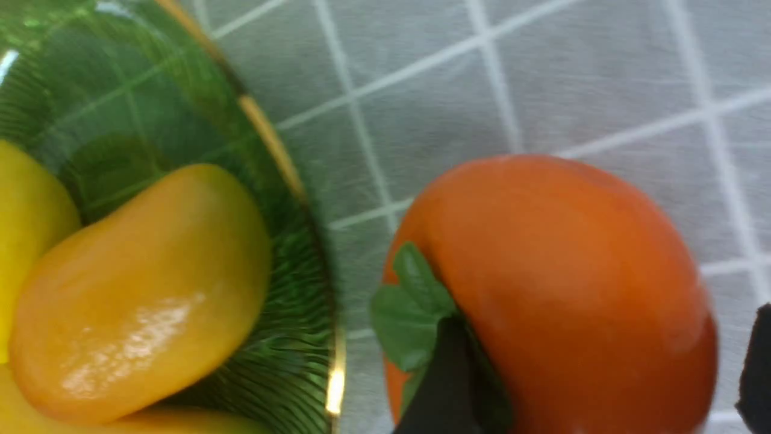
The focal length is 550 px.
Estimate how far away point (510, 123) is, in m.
0.160
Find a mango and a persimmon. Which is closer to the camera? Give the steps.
Mango: at (143, 296), depth ≈ 16.6 cm
Persimmon: at (552, 248), depth ≈ 10.3 cm
Comparison: 10.3 < 16.6
Closer: persimmon
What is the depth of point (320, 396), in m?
0.195
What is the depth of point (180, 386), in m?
0.183
